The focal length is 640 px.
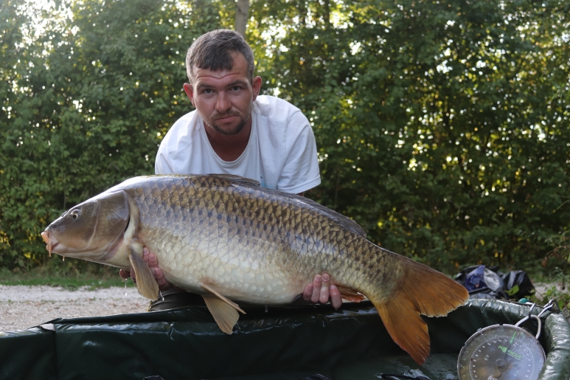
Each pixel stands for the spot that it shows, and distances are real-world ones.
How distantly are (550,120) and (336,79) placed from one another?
7.58 feet

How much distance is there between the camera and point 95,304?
446cm

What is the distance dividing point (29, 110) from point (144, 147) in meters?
1.08

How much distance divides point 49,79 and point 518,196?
491 centimetres

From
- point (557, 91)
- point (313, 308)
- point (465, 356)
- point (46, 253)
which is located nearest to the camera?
point (465, 356)

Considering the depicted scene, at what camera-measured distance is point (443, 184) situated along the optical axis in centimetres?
683

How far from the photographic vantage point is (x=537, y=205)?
22.3 feet

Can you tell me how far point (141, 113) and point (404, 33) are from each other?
2825 mm

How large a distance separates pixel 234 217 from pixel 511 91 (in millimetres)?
5701

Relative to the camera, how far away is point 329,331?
81.2 inches

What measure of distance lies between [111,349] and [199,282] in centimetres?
32

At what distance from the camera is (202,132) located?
2.25 metres

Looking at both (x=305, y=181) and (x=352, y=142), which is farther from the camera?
(x=352, y=142)

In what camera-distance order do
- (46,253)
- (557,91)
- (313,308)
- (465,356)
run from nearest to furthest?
(465,356)
(313,308)
(557,91)
(46,253)

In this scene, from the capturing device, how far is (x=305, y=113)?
624 cm

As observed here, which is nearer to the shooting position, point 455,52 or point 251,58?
point 251,58

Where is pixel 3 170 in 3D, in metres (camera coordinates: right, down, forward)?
(-2.54, -0.18, 5.78)

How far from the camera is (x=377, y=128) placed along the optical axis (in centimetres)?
649

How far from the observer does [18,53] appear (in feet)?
19.5

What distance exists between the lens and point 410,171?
665cm

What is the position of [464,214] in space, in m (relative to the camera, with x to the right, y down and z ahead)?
(1.92, 0.26, 6.89)

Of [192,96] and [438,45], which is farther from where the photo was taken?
[438,45]

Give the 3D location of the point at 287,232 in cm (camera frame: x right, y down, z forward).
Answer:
(1, 12, 178)
